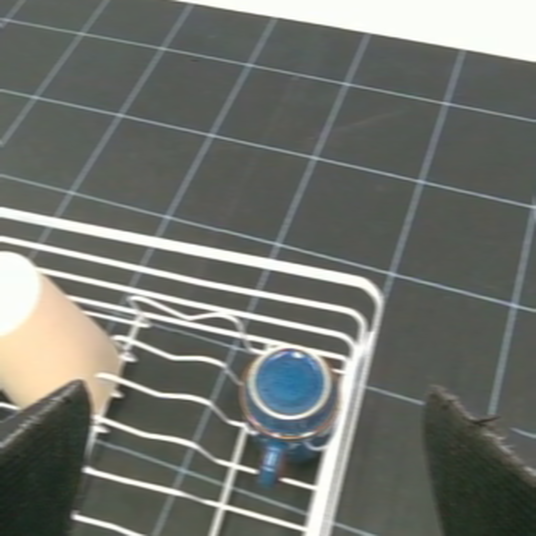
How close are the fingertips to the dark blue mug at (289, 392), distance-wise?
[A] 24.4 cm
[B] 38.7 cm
A
